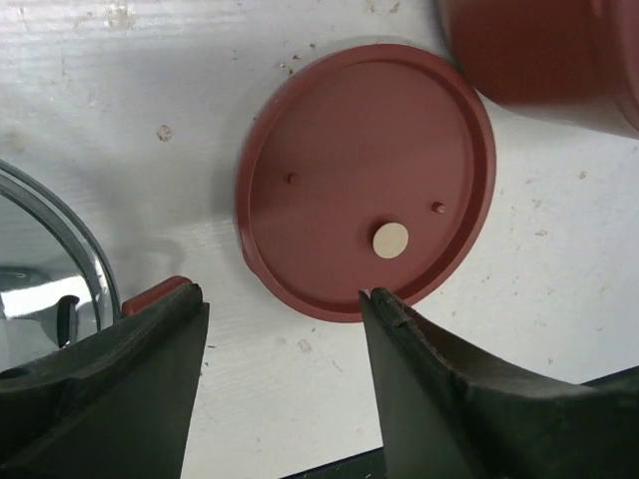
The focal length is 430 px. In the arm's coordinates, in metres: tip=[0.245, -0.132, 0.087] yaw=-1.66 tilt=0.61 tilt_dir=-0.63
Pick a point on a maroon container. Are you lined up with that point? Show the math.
Maroon container: pixel (609, 65)
Spot straight below the gripper: (243, 230)
Gap right in the image ≈ 0.099 m
Gap up in the image ≈ 0.074 m
Image right, in the arm's axes = (cos(yaw), sin(yaw)) = (cos(-1.66), sin(-1.66)) = (-0.089, -0.996)
Image up, in the arm's axes = (-sin(yaw), cos(yaw)) = (0.996, -0.089)
Move = gap right × image right + gap up × image up = 0.099 × (-0.089, -0.996) + 0.074 × (0.996, -0.089) = (0.065, -0.105) m
Target = tip + move = (0.245, -0.132) + (0.065, -0.105) = (0.310, -0.237) m
Length of the move = √(0.065² + (-0.105)²) = 0.123 m
Lined up (within 0.02 m)? 0.123 ≥ 0.02, so no
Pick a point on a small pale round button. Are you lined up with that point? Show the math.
Small pale round button: pixel (391, 235)
Spot straight below the gripper: (243, 230)
Gap right in the image ≈ 0.081 m
Gap up in the image ≈ -0.012 m
Image right, in the arm's axes = (cos(yaw), sin(yaw)) = (cos(-1.66), sin(-1.66)) = (-0.089, -0.996)
Image up, in the arm's axes = (-sin(yaw), cos(yaw)) = (0.996, -0.089)
Move = gap right × image right + gap up × image up = 0.081 × (-0.089, -0.996) + (-0.012) × (0.996, -0.089) = (-0.019, -0.080) m
Target = tip + move = (0.245, -0.132) + (-0.019, -0.080) = (0.226, -0.212) m
Length of the move = √((-0.019)² + (-0.080)²) = 0.082 m
Lined up (within 0.02 m)? 0.082 ≥ 0.02, so no
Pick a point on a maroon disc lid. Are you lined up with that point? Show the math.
Maroon disc lid: pixel (368, 162)
Spot straight below the gripper: (243, 230)
Gap right in the image ≈ 0.068 m
Gap up in the image ≈ 0.028 m
Image right, in the arm's axes = (cos(yaw), sin(yaw)) = (cos(-1.66), sin(-1.66)) = (-0.089, -0.996)
Image up, in the arm's axes = (-sin(yaw), cos(yaw)) = (0.996, -0.089)
Move = gap right × image right + gap up × image up = 0.068 × (-0.089, -0.996) + 0.028 × (0.996, -0.089) = (0.022, -0.070) m
Target = tip + move = (0.245, -0.132) + (0.022, -0.070) = (0.267, -0.202) m
Length of the move = √(0.022² + (-0.070)²) = 0.073 m
Lined up (within 0.02 m)? 0.073 ≥ 0.02, so no
